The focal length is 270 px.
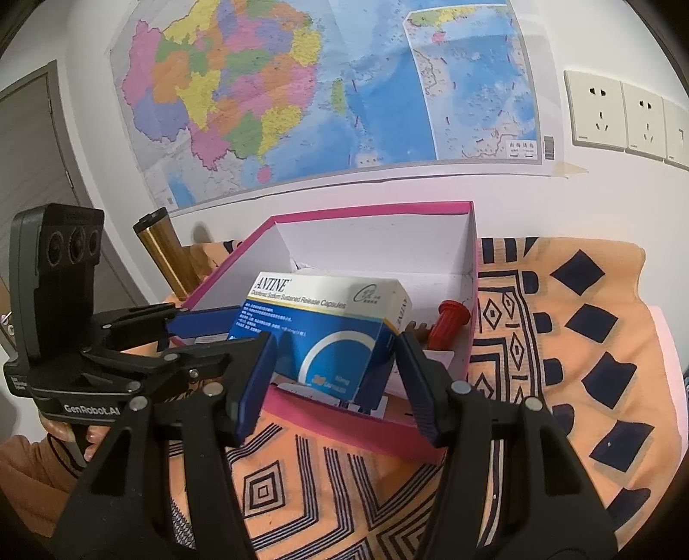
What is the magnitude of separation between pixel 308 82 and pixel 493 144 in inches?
9.55

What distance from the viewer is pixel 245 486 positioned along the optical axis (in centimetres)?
17.8

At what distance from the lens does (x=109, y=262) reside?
41.34 inches

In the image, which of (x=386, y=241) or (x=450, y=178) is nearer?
(x=450, y=178)

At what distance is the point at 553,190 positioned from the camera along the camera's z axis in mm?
221

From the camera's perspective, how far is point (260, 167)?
0.406 metres

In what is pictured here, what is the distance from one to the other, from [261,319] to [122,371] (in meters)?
0.089

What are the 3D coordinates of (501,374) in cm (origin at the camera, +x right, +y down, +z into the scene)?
(15.9, 9.9, 20.3)

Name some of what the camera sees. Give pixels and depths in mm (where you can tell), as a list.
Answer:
- wall map (323, 86): 280 mm
- orange patterned cloth (560, 344)
- gold cylinder (166, 254): 455 mm
- red cap (450, 325): 237 mm
- open pink box (361, 424): 131 mm

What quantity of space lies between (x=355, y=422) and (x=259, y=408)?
0.243 feet

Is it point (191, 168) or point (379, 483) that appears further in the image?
point (191, 168)

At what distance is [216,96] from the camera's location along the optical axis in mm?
349

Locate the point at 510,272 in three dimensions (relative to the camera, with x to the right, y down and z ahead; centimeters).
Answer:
(22.1, 0.3, 27.9)

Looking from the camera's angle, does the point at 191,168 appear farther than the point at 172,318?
Yes

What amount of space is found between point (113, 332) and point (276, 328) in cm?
11.6

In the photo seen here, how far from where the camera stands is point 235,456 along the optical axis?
0.205 meters

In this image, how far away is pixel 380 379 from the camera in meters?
0.110

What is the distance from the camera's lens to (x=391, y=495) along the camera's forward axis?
0.149 m
